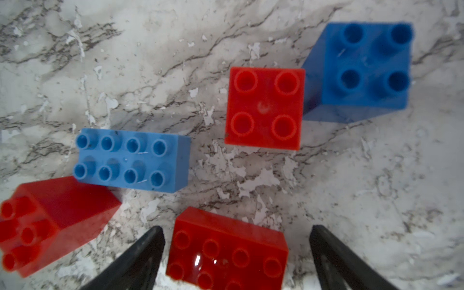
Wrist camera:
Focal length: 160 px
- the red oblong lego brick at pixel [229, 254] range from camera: 8.5 cm.
